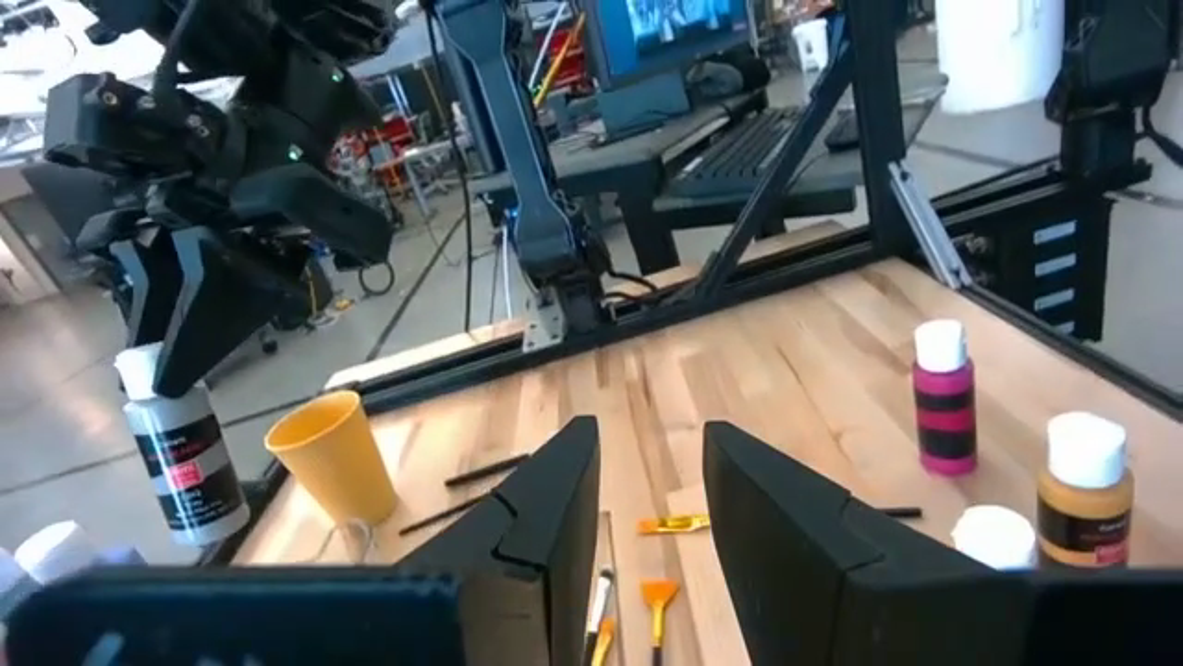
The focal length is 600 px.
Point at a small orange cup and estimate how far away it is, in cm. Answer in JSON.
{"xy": [331, 452], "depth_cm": 49.9}
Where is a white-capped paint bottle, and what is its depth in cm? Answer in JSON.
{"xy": [176, 452], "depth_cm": 27.9}
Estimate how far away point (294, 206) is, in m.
0.26
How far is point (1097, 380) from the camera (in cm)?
44.7
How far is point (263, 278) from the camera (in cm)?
29.2
